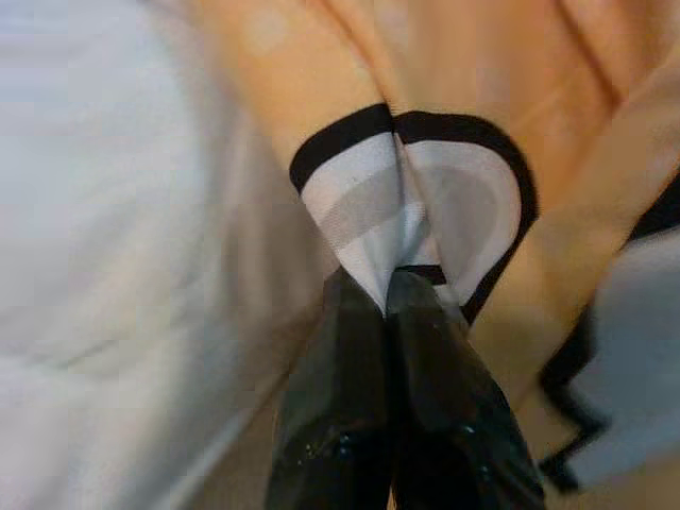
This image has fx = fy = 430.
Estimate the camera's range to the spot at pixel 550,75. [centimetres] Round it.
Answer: 9 cm
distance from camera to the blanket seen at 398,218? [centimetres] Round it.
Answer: 9 cm
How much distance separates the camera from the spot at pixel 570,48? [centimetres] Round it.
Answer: 9 cm
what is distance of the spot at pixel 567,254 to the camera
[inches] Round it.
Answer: 3 in
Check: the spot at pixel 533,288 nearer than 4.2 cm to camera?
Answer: No
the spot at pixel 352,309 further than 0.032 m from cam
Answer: Yes
